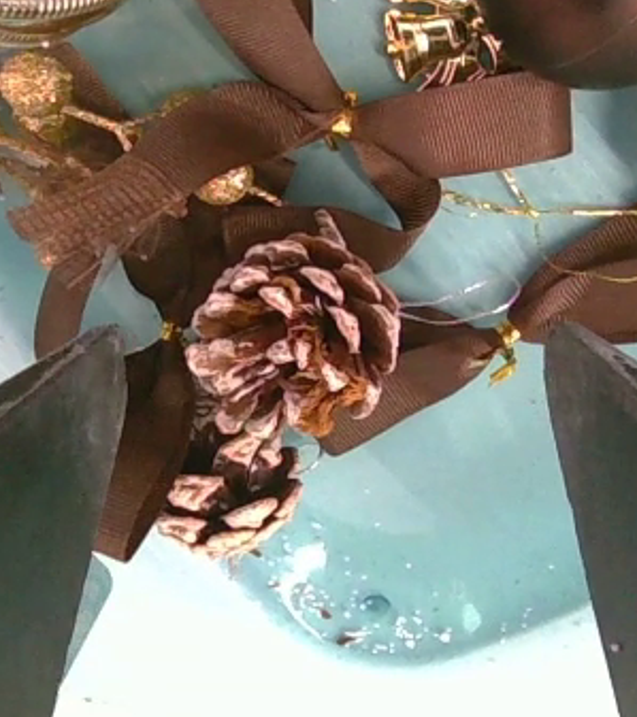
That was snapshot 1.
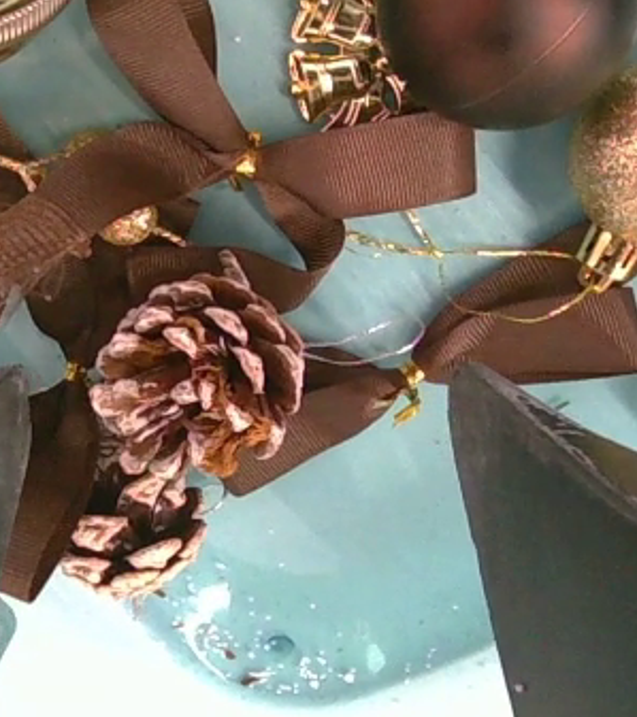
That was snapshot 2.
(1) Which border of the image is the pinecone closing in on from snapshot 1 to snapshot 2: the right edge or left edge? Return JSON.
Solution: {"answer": "left edge"}
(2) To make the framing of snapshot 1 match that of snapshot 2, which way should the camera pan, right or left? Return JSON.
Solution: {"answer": "right"}
